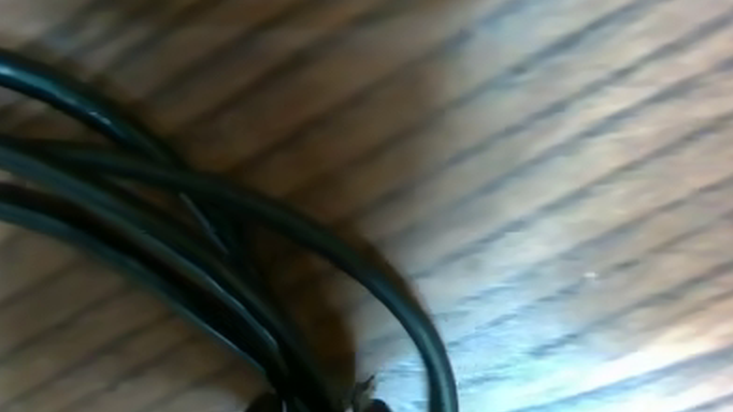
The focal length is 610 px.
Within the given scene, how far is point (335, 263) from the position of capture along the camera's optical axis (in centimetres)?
9.4

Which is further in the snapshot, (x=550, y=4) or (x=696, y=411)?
(x=696, y=411)

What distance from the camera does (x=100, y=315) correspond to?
9.6 cm

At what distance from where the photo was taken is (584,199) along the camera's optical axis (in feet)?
0.32

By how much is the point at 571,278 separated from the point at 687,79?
0.112 ft

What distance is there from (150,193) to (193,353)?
0.03 m

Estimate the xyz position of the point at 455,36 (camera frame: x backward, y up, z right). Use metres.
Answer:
(-0.088, 0.024, 0.012)

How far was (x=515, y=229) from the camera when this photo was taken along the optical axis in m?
0.10

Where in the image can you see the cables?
(8, 193)

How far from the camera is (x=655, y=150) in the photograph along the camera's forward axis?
0.310 ft

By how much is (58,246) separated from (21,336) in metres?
0.02

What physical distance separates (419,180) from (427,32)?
0.02 meters

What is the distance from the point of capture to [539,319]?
101 mm

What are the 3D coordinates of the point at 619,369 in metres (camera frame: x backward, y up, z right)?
(-0.105, -0.028, 0.043)

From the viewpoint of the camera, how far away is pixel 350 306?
3.87 inches

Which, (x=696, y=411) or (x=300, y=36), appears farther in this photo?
(x=696, y=411)

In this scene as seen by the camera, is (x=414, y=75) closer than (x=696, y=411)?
Yes

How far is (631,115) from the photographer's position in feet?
0.30
